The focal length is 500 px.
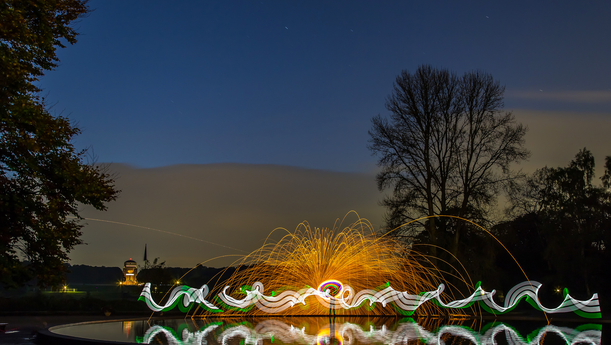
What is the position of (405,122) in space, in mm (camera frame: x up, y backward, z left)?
(3012, -30252, -6065)

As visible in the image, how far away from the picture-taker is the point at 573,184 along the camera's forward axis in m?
42.9

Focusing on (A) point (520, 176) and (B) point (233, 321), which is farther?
(A) point (520, 176)

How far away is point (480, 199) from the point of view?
1138 inches

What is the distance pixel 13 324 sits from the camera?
1821cm

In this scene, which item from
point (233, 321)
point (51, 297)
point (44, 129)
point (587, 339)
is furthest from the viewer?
point (51, 297)

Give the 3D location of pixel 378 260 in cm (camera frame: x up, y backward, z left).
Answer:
(-397, -2281, -331)

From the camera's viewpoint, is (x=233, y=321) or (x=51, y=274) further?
(x=233, y=321)

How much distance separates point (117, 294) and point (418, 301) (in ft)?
178

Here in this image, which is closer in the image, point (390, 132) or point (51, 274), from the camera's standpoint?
point (51, 274)

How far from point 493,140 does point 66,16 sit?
24285 mm

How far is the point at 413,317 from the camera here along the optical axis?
75.9 feet

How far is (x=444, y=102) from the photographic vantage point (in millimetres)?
29965

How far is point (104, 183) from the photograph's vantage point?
35.0 ft

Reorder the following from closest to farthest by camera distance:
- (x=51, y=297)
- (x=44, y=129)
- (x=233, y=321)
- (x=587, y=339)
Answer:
1. (x=44, y=129)
2. (x=587, y=339)
3. (x=233, y=321)
4. (x=51, y=297)

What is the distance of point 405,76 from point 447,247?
10.7 metres

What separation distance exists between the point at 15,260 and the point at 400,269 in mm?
17084

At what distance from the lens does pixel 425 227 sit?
29.0m

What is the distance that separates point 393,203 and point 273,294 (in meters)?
10.6

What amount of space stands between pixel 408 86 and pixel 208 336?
69.4 feet

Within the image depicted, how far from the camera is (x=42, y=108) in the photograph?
10207 millimetres

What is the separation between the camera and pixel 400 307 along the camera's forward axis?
76.3 ft

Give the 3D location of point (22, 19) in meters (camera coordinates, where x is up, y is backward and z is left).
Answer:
(2.93, -9.78, 5.43)
